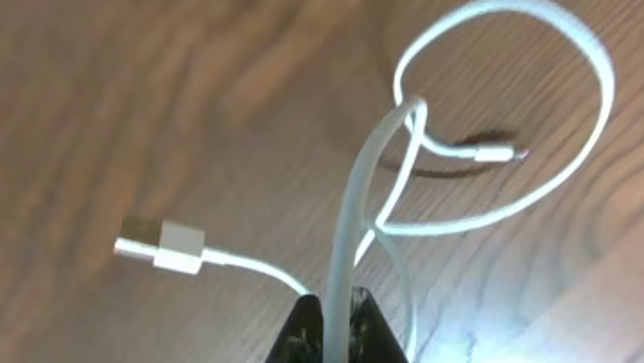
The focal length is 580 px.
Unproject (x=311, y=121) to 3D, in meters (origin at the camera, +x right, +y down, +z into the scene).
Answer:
(-0.005, -0.031, 0.296)

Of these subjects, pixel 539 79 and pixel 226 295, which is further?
pixel 226 295

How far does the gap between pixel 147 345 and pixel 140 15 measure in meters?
0.17

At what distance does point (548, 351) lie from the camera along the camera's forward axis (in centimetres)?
31.2

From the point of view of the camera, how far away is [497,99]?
11.50 inches

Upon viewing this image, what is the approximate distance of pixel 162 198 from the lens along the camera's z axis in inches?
11.94

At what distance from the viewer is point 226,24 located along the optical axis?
11.37 inches

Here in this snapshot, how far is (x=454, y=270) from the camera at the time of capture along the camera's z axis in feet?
1.00

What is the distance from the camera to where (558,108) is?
0.959 feet

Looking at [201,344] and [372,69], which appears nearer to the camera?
[372,69]

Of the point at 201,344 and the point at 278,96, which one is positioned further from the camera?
the point at 201,344

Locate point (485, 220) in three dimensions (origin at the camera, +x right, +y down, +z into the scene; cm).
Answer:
(8.4, 1.9, 30.2)

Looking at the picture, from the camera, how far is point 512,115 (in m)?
0.29

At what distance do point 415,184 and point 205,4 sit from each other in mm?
140

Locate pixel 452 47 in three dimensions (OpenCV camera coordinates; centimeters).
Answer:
(6.6, -6.7, 28.9)

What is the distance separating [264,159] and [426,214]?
0.288 ft

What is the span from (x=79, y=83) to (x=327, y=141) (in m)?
0.13

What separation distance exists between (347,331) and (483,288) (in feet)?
0.79

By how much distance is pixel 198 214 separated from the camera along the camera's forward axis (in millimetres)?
304

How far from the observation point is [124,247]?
0.31 metres

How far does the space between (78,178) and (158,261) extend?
6.0 cm
